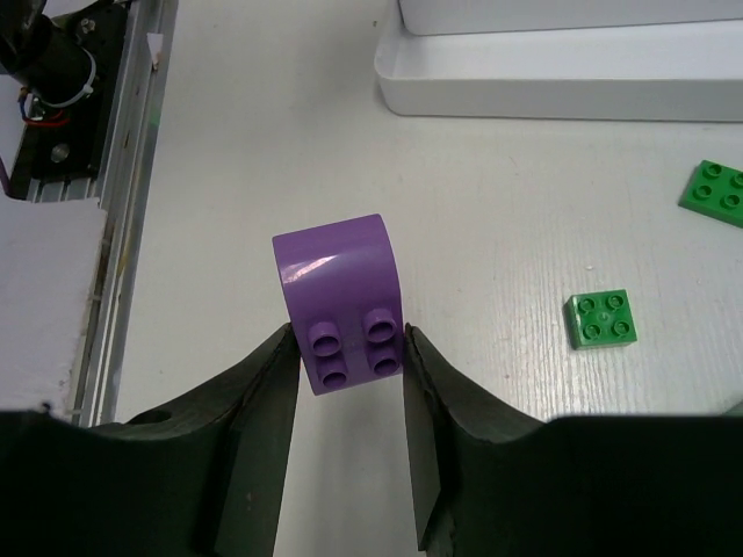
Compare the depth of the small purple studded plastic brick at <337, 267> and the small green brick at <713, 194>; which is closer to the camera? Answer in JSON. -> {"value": "small purple studded plastic brick"}
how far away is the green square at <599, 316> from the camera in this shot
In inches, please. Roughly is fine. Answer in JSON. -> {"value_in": 11}
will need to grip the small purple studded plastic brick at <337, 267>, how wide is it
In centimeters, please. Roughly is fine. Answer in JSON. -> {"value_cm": 3}
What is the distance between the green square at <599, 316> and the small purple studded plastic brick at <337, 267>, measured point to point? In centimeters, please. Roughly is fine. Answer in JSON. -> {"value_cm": 21}
